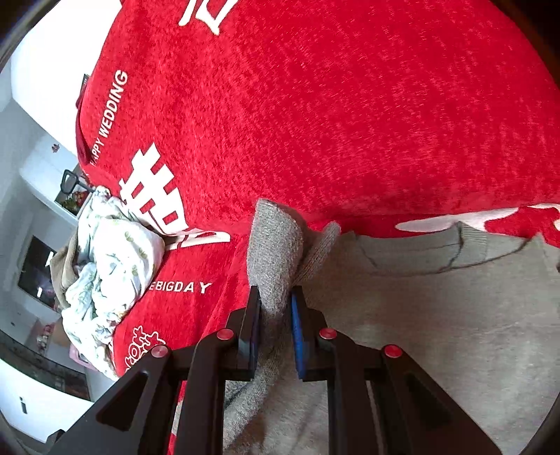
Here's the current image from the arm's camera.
viewer distance to the spot at [308, 317]: 3 inches
less depth (the spot at [443, 243] vs the spot at [382, 90]): the spot at [382, 90]
3D dist the spot at [222, 140] to the spot at [405, 118]: 8 inches
spatial distance the spot at [308, 317] to the spot at [382, 90]: 6 inches
Euclidean the spot at [424, 96]–the spot at [443, 243]: 6 inches
the spot at [405, 118] distance to camera: 5 inches
